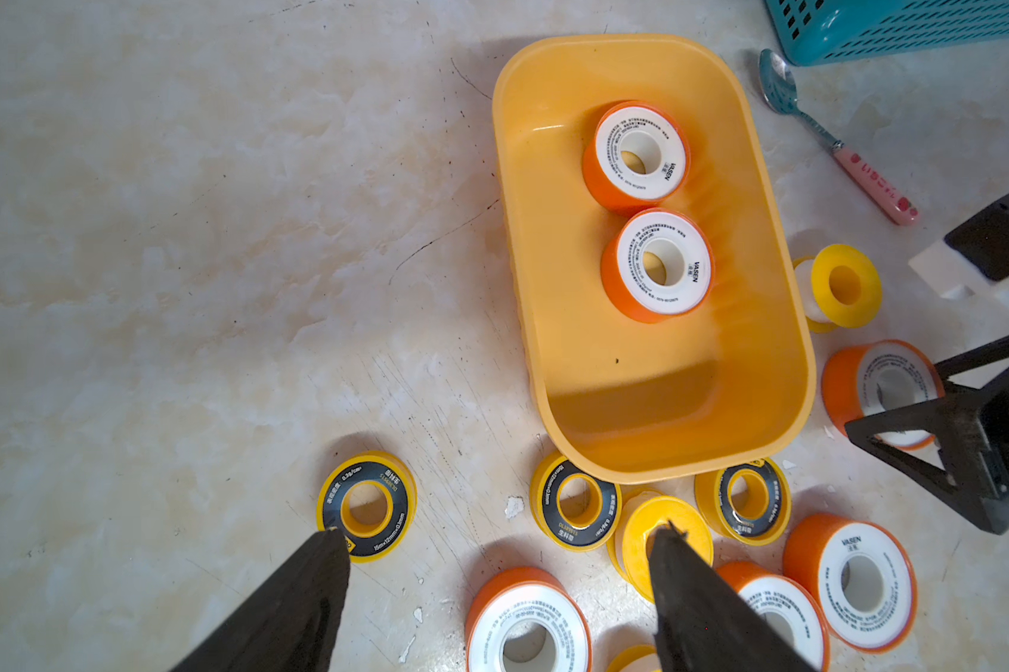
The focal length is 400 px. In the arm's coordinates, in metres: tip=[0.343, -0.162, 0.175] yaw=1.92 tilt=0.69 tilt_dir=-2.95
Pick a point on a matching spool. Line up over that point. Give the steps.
Matching spool: at (375, 471)
Going straight down, the gripper lands at: (457, 475)
Gap right in the picture ≈ -0.048 m
Gap up in the picture ≈ 0.005 m
Picture right, in the arm's axes = (cos(yaw), sin(yaw)) = (cos(1.92), sin(1.92)) = (-0.342, 0.940)
Picture up, in the arm's axes = (-sin(yaw), cos(yaw)) = (-0.940, -0.342)
Move = gap right · picture right + gap up · picture up = -0.048 · (-0.342, 0.940) + 0.005 · (-0.940, -0.342) = (0.012, -0.047) m
Target = tip + move = (0.343, -0.162) + (0.012, -0.047) = (0.355, -0.209) m
Distance to move = √(0.012² + (-0.047)²) = 0.049 m
Lined up to begin with (within 0.02 m)? 0.049 ≥ 0.02, so no
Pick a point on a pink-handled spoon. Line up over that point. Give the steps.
Pink-handled spoon: at (777, 79)
Going straight down, the gripper lands at: (457, 475)
Gap right in the picture ≈ 0.251 m
Gap up in the picture ≈ 0.280 m
Picture right, in the arm's axes = (cos(yaw), sin(yaw)) = (cos(1.92), sin(1.92)) = (-0.342, 0.940)
Picture up, in the arm's axes = (-sin(yaw), cos(yaw)) = (-0.940, -0.342)
Move = gap right · picture right + gap up · picture up = 0.251 · (-0.342, 0.940) + 0.280 · (-0.940, -0.342) = (-0.349, 0.140) m
Target = tip + move = (0.343, -0.162) + (-0.349, 0.140) = (-0.006, -0.022) m
Distance to move = √((-0.349)² + 0.140²) = 0.376 m
Lined up to begin with (within 0.02 m)? 0.376 ≥ 0.02, so no
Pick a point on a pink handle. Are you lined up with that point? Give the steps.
Pink handle: at (888, 198)
Going straight down, the gripper lands at: (457, 475)
Gap right in the picture ≈ 0.336 m
Gap up in the picture ≈ 0.189 m
Picture right, in the arm's axes = (cos(yaw), sin(yaw)) = (cos(1.92), sin(1.92)) = (-0.342, 0.940)
Picture up, in the arm's axes = (-sin(yaw), cos(yaw)) = (-0.940, -0.342)
Move = gap right · picture right + gap up · picture up = 0.336 · (-0.342, 0.940) + 0.189 · (-0.940, -0.342) = (-0.293, 0.251) m
Target = tip + move = (0.343, -0.162) + (-0.293, 0.251) = (0.050, 0.089) m
Distance to move = √((-0.293)² + 0.251²) = 0.386 m
Lined up (within 0.02 m)? 0.386 ≥ 0.02, so no
